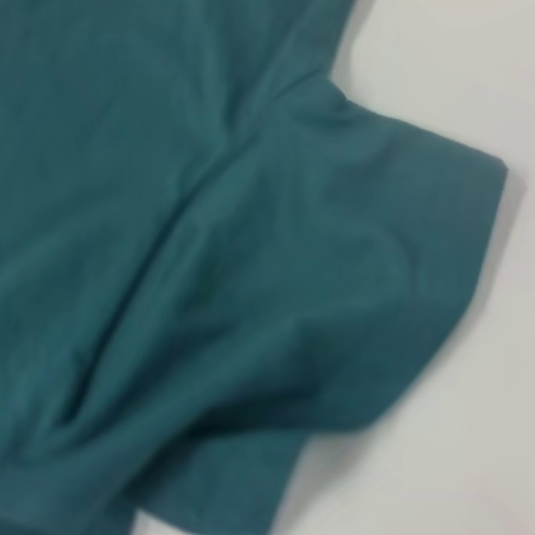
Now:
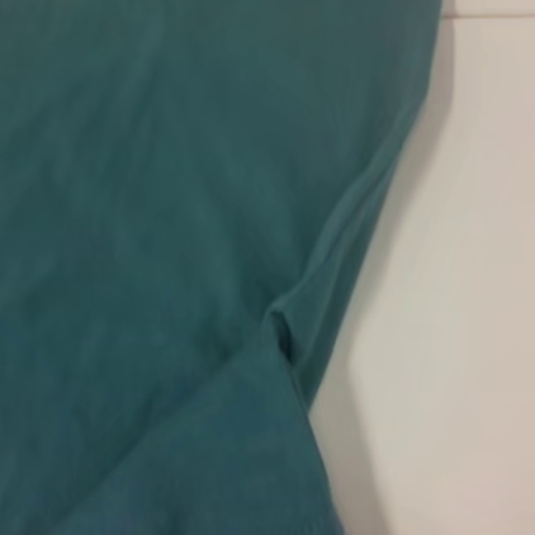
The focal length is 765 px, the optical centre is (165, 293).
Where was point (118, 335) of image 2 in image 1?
[101, 41]
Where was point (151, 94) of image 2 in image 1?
out of view
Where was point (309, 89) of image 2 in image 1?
out of view
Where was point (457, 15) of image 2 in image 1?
out of view
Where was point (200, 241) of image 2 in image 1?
out of view
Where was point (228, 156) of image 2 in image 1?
out of view
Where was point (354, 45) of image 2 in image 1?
out of view
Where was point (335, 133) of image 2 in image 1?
out of view
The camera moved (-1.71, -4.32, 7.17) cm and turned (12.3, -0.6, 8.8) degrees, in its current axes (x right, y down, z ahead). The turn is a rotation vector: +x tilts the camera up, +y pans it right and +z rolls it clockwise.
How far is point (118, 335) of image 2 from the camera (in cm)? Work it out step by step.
In image 1: (101, 41)
Lens distortion: small
Without the rotation = (101, 41) rotated by (-12.3, 0.6, -8.8) degrees = (88, 224)
Parallax in y = 224 − 335 = -111 px
Pixels from centre = 224 − 293 = -69 px
Depth = (focal length × move down − pixels from centre × move ahead) ÷ parallax = (765 × (-4.32) − (-69) × 7.17) ÷ (-111) = (-3304.8 − (-494.73)) ÷ (-111) = -2810.07 ÷ (-111) = 25.3 cm
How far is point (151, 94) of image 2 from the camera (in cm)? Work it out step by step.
In image 1: out of view, so can't triangulate
Depth ≈ 31.2 cm
